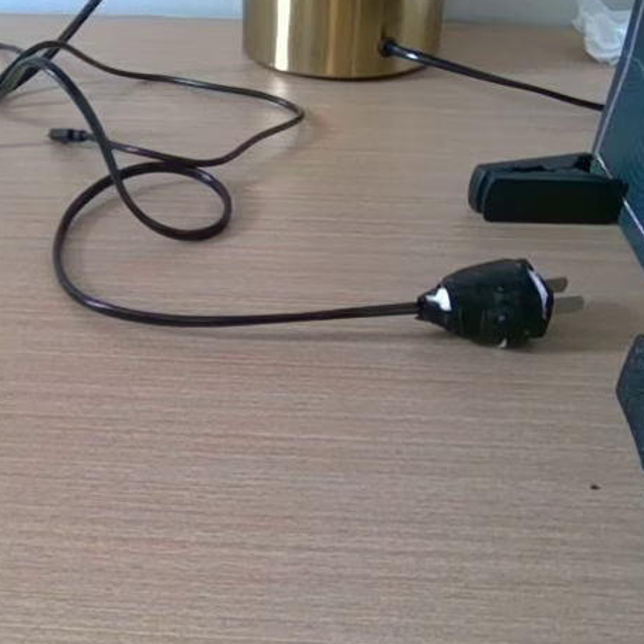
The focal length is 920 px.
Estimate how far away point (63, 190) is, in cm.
40.7
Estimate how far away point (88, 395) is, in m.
0.295
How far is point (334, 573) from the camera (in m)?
0.237
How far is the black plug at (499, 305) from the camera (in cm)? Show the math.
Actual span ≈ 2.8 cm
Opposite edges: (499, 260), (499, 345)
Apparent span = 345 - 260 = 85 px
Depth = focal length * actual span / apparent span = 920 * 2.8 / 85 = 30.3 cm
